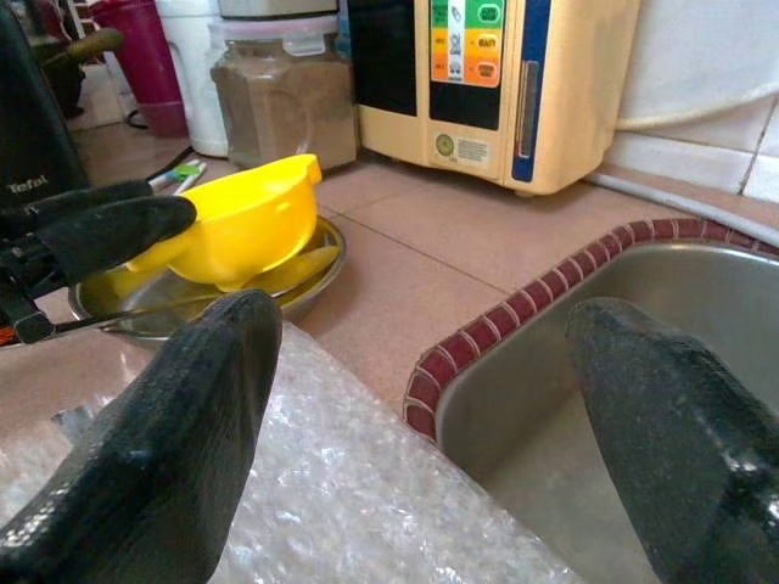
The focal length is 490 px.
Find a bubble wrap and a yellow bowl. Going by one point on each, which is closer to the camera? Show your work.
Bubble wrap: at (353, 499), depth ~ 14.6 cm
Yellow bowl: at (256, 222), depth ~ 27.6 cm
Comparison: 14.6 < 27.6
Answer: bubble wrap
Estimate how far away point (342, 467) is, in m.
0.15
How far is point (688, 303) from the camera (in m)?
0.39
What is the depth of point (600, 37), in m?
0.35
